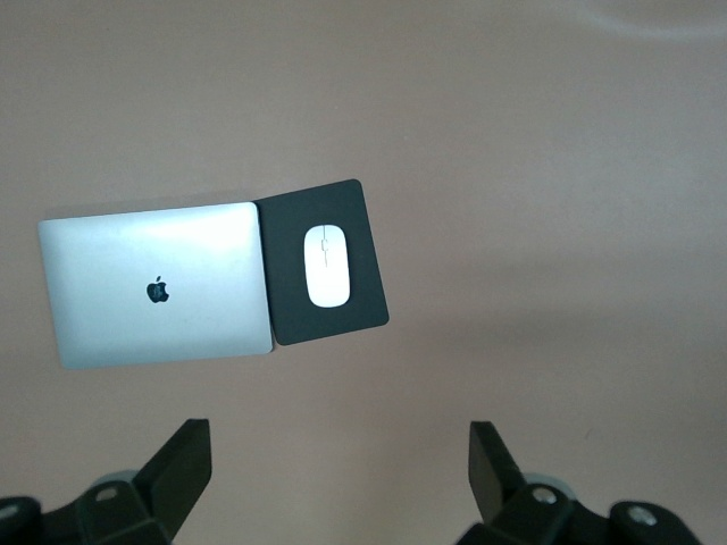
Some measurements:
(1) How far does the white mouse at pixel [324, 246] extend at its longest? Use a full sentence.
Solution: In the real world, the longest dimension of the white mouse at pixel [324, 246] is about 114 millimetres.
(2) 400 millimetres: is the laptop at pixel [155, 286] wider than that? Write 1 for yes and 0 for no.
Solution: 0
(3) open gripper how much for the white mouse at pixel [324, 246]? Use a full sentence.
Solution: The white mouse at pixel [324, 246] is roughly 57 millimetres across.
